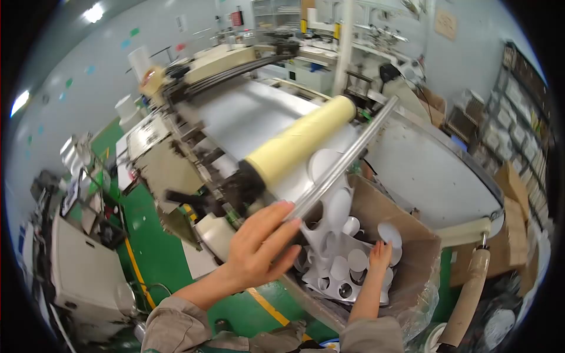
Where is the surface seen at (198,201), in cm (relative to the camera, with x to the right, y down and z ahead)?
(-16.2, 4.5, 31.7)

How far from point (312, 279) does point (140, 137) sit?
797mm

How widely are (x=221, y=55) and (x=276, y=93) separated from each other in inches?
13.21

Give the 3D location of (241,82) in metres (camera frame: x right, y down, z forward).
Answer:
(-0.208, -0.472, 0.788)

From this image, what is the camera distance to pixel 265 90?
0.69m

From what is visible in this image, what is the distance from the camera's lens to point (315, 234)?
0.46 metres

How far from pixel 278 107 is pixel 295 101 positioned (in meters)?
0.07

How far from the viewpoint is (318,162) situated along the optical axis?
451 mm

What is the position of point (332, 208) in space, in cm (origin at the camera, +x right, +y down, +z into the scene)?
(14.0, 8.8, 50.3)

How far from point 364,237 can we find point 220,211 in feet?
2.77

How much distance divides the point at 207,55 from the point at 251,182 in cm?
74.6

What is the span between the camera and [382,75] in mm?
913

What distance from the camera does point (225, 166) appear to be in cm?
45.9

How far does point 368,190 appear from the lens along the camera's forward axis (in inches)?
29.36

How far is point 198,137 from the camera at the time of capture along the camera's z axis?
61.8 cm

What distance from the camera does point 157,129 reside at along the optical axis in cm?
42.1

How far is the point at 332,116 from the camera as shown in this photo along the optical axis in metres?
0.45
